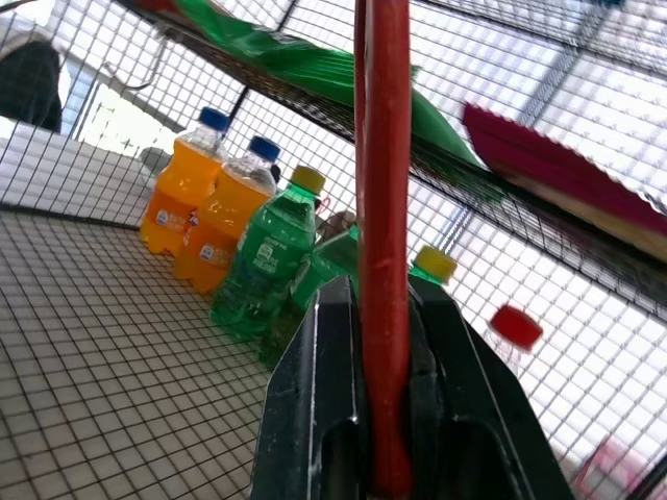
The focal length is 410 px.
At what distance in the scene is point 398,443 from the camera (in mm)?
61

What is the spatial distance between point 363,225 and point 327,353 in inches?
0.85

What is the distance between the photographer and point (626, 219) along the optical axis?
10.1 centimetres

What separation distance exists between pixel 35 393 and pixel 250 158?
249mm

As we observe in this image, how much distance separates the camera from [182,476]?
0.730 ft

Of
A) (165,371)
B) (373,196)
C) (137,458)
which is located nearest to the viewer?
(373,196)

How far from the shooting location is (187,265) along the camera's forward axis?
38.6 centimetres

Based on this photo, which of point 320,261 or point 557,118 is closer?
point 320,261

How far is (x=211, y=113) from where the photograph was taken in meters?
0.417

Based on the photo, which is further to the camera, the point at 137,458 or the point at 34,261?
the point at 34,261

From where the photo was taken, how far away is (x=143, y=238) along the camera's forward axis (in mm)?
421

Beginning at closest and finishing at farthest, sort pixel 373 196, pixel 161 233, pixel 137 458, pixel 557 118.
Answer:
pixel 373 196 < pixel 137 458 < pixel 161 233 < pixel 557 118

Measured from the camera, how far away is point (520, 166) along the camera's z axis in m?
0.116

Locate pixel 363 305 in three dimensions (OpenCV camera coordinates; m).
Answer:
(0.005, 0.009, 0.063)

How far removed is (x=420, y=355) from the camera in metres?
0.065

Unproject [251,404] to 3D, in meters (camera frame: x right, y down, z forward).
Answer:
(-0.057, 0.115, 0.305)

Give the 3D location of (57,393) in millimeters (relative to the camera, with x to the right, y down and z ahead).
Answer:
(-152, 80, 228)

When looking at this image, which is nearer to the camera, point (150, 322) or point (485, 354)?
point (485, 354)

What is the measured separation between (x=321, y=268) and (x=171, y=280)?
16.8 centimetres

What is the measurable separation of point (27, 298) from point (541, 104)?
0.685 m

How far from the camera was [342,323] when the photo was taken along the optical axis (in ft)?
0.239

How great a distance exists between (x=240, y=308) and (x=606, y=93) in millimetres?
577

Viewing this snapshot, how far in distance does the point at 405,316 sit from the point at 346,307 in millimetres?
16
